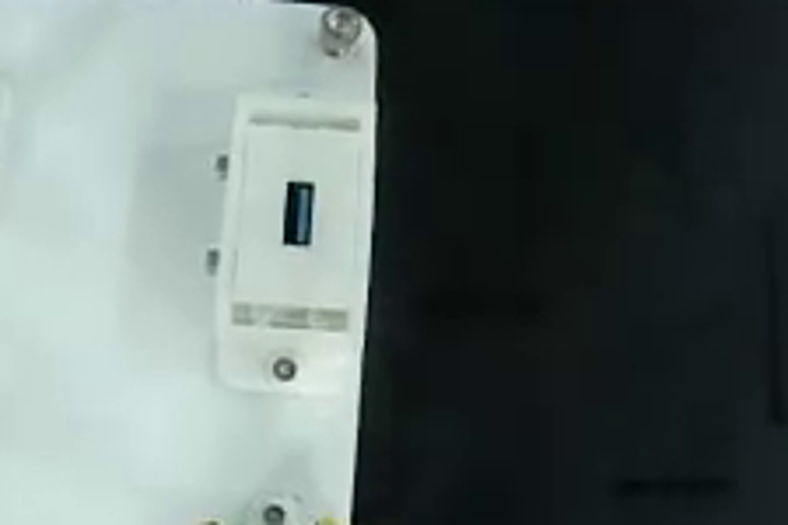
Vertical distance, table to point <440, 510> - 0mm
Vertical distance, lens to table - 165mm
